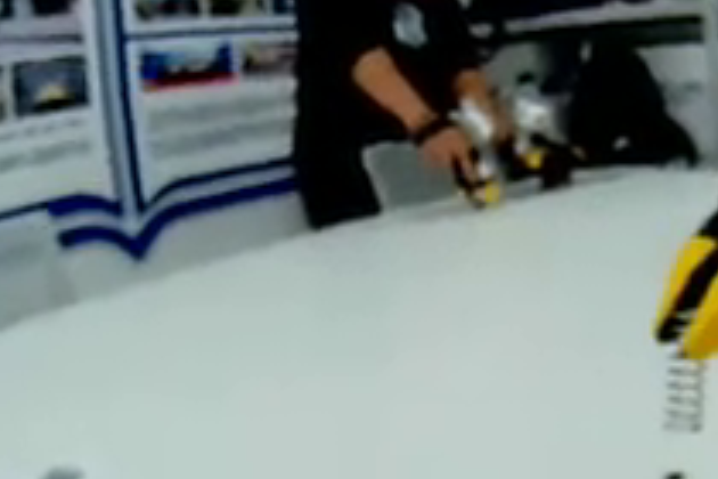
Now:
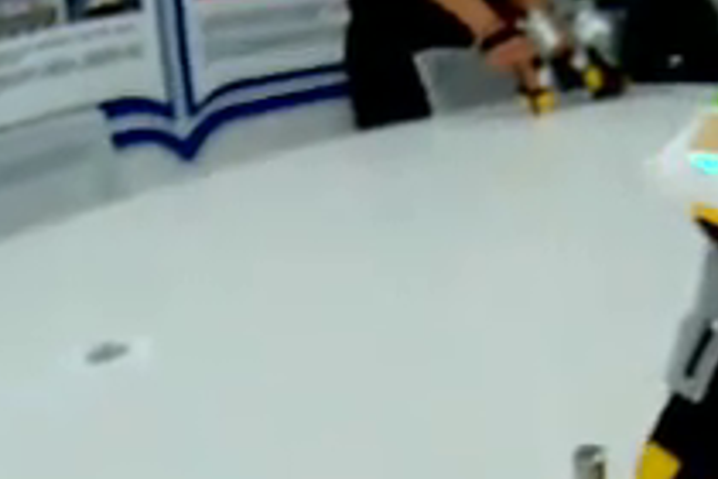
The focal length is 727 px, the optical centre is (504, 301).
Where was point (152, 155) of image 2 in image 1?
[102, 255]
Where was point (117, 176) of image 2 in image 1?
[69, 277]
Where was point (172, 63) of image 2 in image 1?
[120, 159]
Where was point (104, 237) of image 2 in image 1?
[53, 348]
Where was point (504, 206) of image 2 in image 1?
[459, 312]
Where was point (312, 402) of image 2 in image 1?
out of view
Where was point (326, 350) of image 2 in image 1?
out of view
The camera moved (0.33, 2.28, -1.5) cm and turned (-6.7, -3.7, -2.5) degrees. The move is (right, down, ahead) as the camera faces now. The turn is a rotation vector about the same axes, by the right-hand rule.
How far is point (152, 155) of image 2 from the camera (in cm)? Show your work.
In image 1: (102, 255)
Lens distortion: too large to triangulate
Depth by eye ≈ 211.7 cm
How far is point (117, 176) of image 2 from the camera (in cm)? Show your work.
In image 1: (69, 277)
Lens distortion: too large to triangulate
Depth by eye ≈ 101.6 cm
